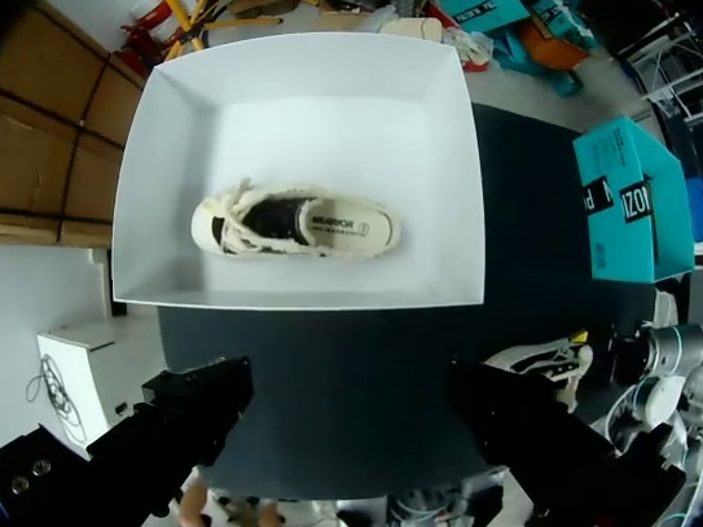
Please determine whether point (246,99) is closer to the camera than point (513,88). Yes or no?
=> Yes.
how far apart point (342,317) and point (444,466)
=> About 33.9 cm.
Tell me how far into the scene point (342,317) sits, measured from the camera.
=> About 35.9 cm.
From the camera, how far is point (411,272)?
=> About 36.3 cm.
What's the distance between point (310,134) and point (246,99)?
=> About 12.4 cm.
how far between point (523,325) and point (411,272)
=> About 21.9 cm.
